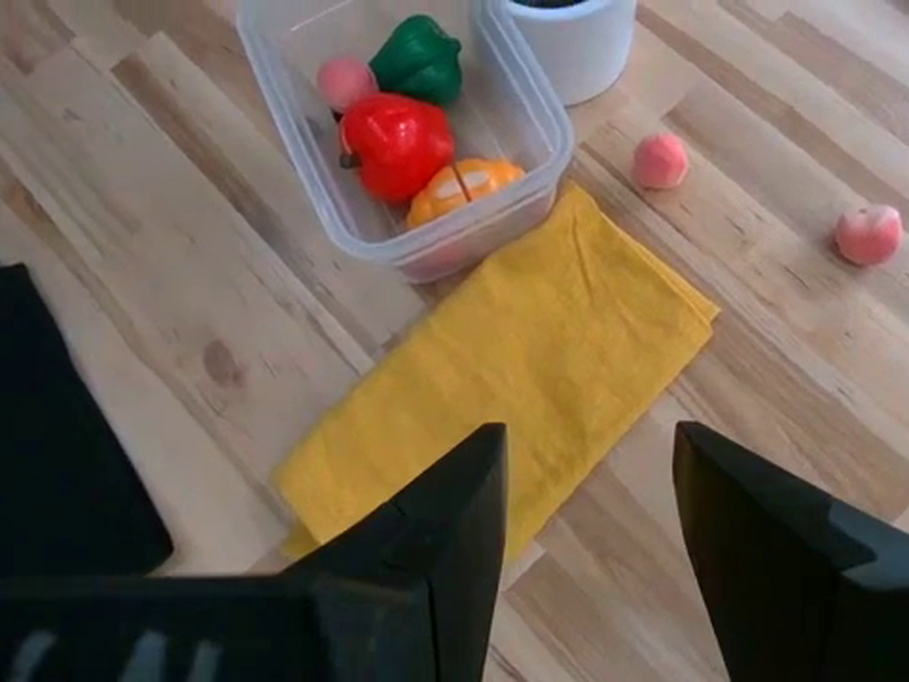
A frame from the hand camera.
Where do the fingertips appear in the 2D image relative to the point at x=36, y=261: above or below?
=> Below
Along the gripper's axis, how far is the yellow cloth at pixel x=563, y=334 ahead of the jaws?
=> 220 mm
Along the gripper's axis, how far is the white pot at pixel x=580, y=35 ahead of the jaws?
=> 264 mm
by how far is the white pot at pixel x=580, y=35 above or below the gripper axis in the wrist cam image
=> Up 94 mm
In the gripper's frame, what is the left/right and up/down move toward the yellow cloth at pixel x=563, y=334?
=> Right 1 mm; down 58 mm
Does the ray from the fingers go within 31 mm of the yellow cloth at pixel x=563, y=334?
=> No
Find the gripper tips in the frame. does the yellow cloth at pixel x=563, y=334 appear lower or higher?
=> Higher
